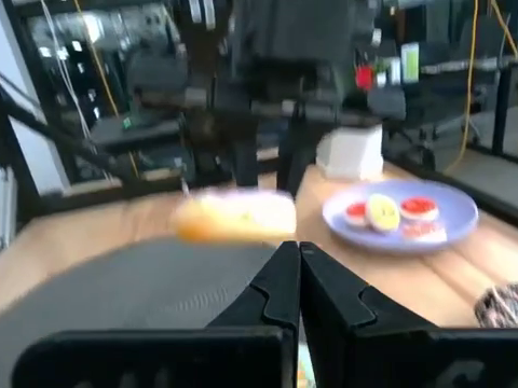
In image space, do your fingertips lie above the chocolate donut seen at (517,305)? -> Yes.
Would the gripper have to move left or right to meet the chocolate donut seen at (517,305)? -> Right.
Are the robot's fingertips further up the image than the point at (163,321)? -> Yes.
